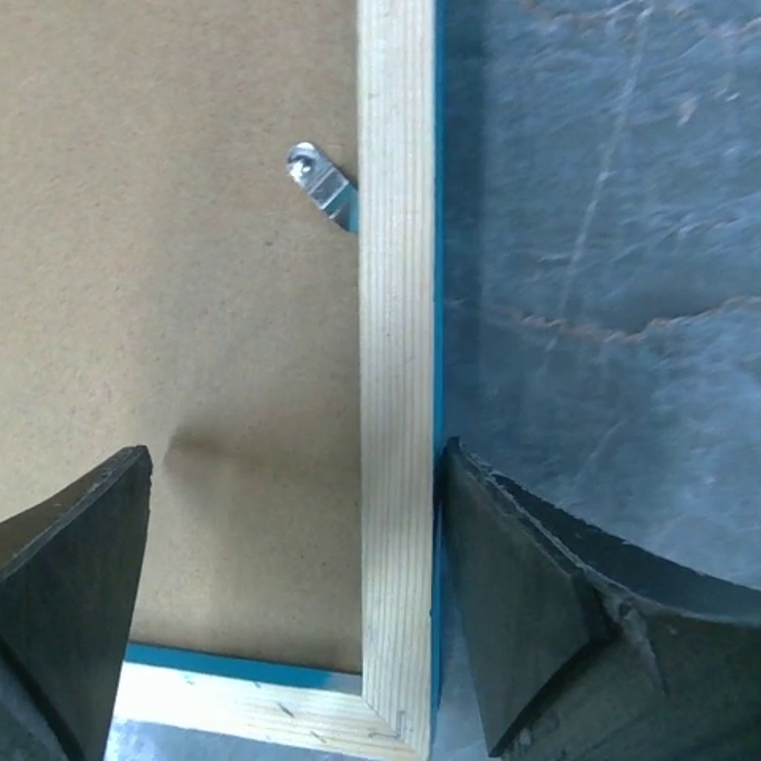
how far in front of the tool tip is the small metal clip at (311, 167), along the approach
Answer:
0.051 m in the pointing direction.
